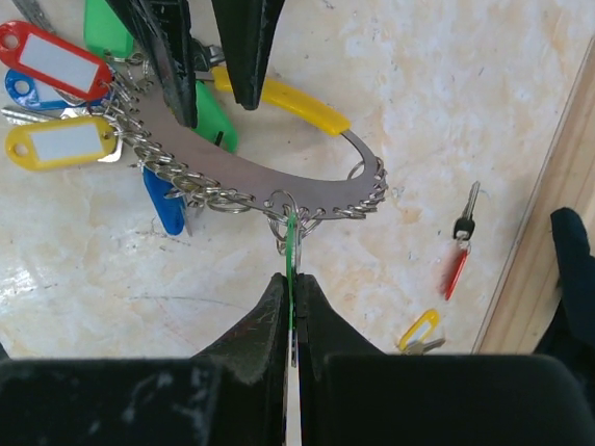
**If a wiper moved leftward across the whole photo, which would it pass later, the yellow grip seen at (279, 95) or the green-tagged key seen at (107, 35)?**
The green-tagged key

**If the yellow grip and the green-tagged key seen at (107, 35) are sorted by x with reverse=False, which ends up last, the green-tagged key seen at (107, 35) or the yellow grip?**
The yellow grip

